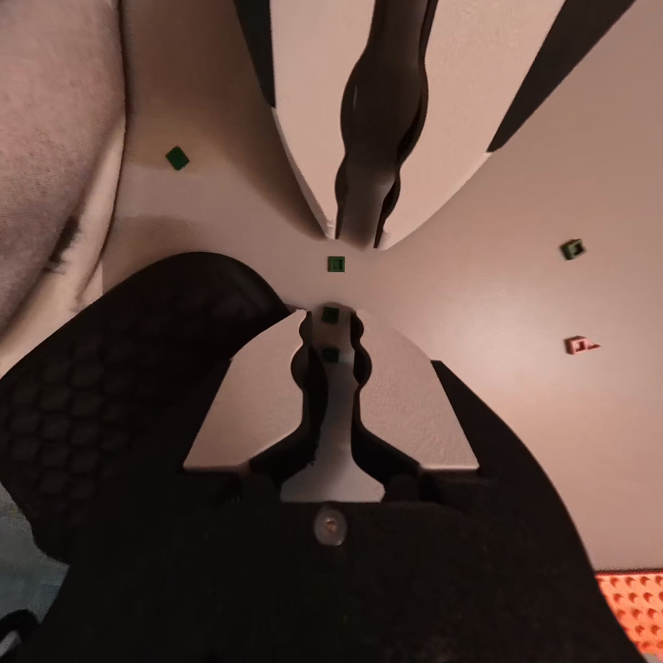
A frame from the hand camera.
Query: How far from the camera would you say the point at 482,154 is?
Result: 3.3 inches
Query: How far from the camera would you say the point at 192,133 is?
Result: 5.6 inches
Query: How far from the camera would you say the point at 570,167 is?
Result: 5.4 inches
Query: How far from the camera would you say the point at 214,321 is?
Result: 5.3 inches
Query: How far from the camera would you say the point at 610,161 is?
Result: 5.4 inches
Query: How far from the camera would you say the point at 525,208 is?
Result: 5.5 inches
